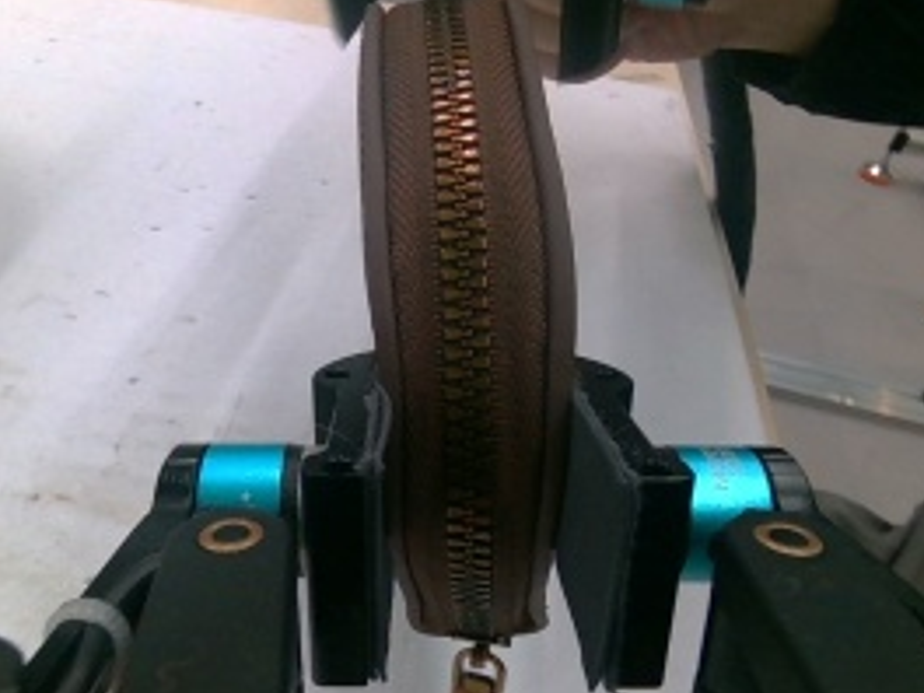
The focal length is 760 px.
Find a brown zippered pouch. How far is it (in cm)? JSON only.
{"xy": [467, 257], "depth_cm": 8.6}
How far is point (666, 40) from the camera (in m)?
0.27
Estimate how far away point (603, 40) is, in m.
0.24
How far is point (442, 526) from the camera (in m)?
0.10
